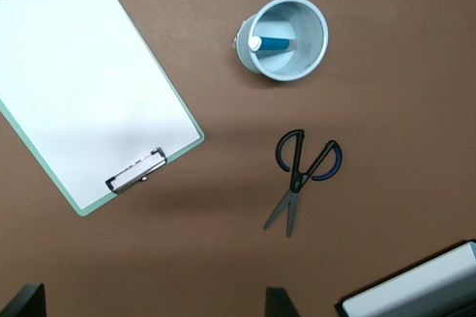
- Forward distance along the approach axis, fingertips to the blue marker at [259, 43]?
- Looks like 247 millimetres.
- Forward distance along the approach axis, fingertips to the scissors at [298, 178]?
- Looks like 384 millimetres.
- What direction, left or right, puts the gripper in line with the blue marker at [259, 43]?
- Confirmed: right.
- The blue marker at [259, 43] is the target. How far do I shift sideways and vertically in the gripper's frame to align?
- Go 94 millimetres right and 155 millimetres up.
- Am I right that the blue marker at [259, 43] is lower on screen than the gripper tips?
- No.
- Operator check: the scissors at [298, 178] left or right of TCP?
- Looks like right.
